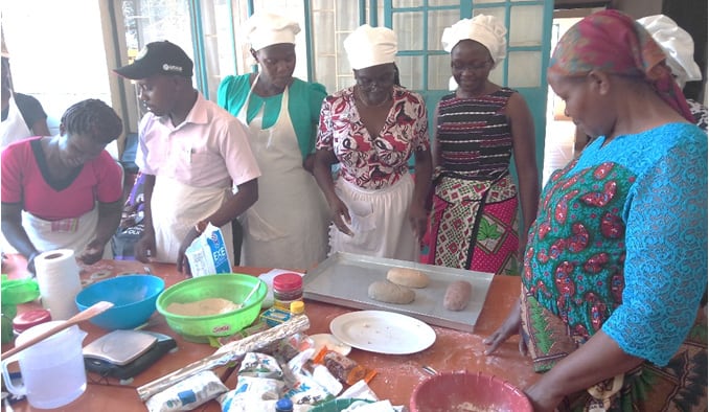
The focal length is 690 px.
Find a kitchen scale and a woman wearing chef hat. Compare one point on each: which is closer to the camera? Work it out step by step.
Kitchen scale: at (126, 352), depth ≈ 177.4 cm
Woman wearing chef hat: at (278, 149), depth ≈ 282.2 cm
Compare the depths: 177.4 < 282.2
Answer: kitchen scale
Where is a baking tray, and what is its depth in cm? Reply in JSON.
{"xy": [368, 269], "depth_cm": 230.0}
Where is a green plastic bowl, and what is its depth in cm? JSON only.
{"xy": [208, 291], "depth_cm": 204.9}
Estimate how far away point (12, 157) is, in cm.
232.8
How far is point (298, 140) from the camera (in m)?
2.859
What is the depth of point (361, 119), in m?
2.683
